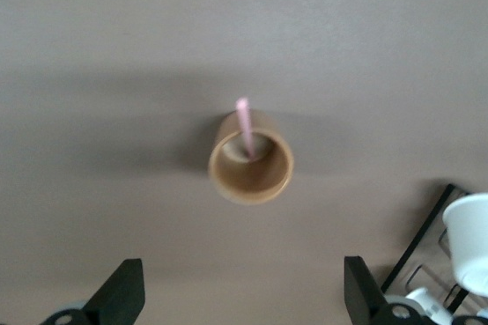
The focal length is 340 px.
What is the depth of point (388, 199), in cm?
49.6
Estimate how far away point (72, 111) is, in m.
0.432
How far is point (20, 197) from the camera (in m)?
0.453
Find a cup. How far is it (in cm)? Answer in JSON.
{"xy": [247, 180], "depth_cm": 40.3}
